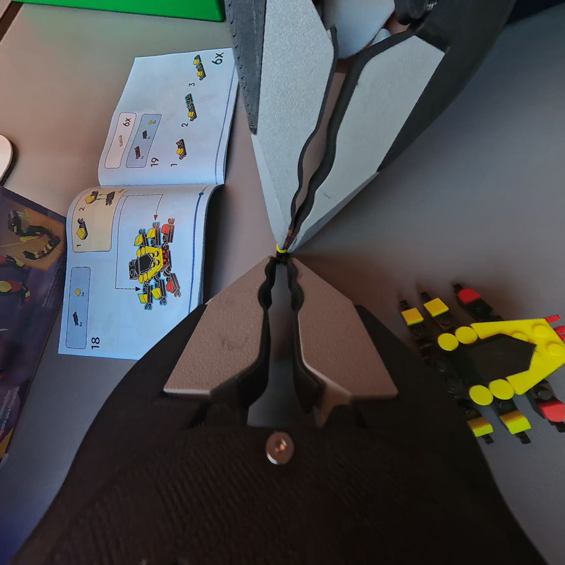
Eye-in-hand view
* **the spot at pixel (395, 376) or the spot at pixel (19, 377) in front:** The spot at pixel (395, 376)
* **Distance (the open instruction booklet near (146, 244), the yellow round tile near (282, 251)):** 8.7 centimetres
* **distance from camera to the spot at pixel (75, 345):** 15.8 centimetres
* **direct distance the spot at pixel (182, 24)–the spot at pixel (19, 377):** 31.7 centimetres
* **range to the open instruction booklet near (146, 244):** 15.2 centimetres
* **depth order the spot at pixel (311, 406) vs the yellow round tile near (282, 251) - farther:** The yellow round tile near (282, 251)
* **distance camera to the spot at pixel (484, 526):** 4.1 centimetres
* **the spot at pixel (182, 24) range from camera:** 22.1 centimetres
